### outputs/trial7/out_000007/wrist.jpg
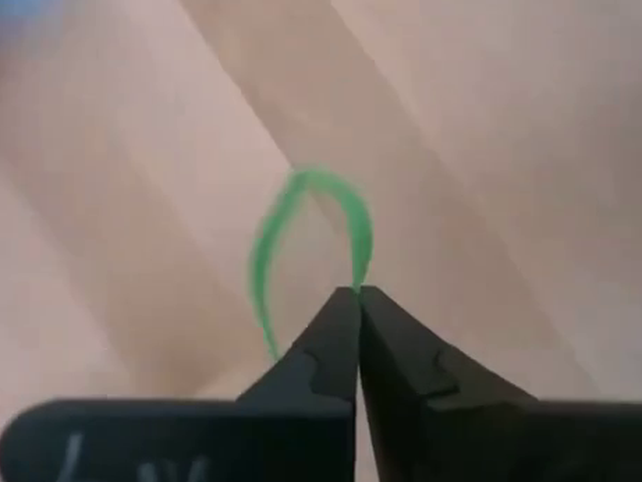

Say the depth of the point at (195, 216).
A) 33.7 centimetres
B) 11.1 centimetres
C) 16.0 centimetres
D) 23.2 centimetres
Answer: C
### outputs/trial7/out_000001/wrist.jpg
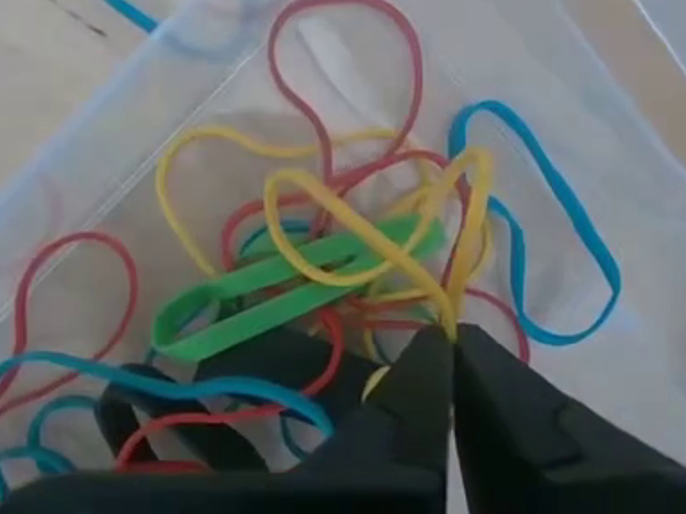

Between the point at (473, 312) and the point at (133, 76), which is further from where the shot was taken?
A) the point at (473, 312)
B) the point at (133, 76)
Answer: A
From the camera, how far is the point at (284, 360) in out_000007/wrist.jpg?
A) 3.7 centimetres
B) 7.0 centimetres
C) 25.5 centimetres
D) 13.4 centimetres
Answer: B
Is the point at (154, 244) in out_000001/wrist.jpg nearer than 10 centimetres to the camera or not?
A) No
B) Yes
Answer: A
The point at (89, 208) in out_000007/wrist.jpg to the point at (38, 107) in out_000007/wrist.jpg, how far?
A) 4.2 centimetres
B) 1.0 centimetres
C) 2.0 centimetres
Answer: A
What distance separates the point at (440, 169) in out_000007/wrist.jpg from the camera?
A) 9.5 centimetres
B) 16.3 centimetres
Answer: B
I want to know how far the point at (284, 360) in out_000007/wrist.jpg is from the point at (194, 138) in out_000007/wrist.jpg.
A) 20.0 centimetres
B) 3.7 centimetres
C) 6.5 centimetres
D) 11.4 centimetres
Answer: D
